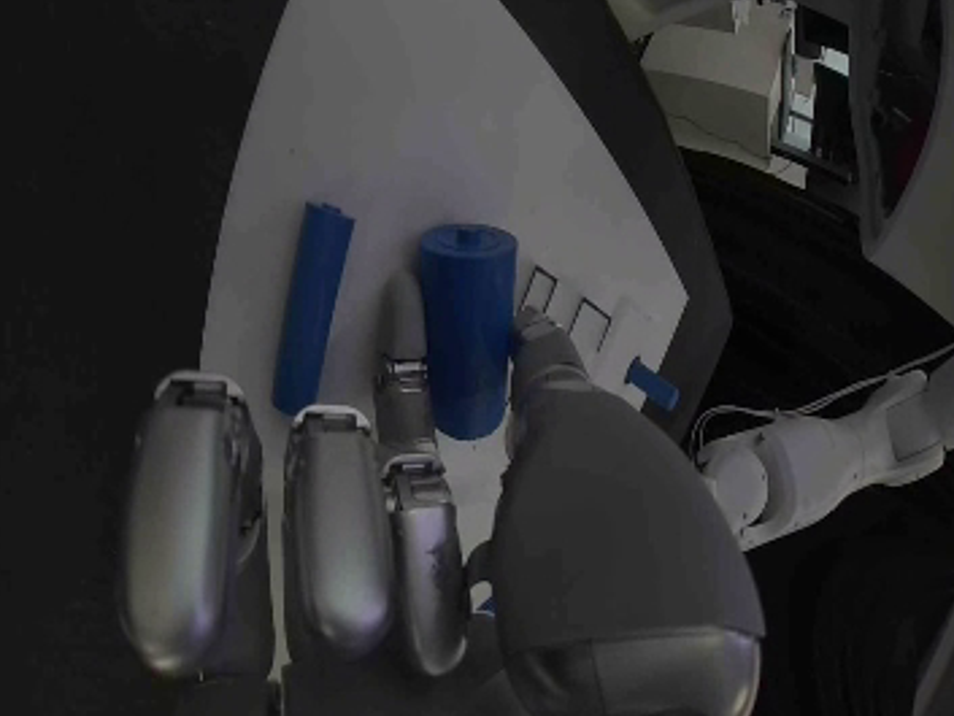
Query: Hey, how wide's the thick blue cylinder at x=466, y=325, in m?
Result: 0.029m or so.
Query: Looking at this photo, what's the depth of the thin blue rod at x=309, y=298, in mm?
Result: About 93mm.
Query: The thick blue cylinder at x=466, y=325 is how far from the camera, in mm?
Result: Close to 116mm.
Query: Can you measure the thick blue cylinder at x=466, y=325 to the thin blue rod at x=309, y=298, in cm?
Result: 4.9cm
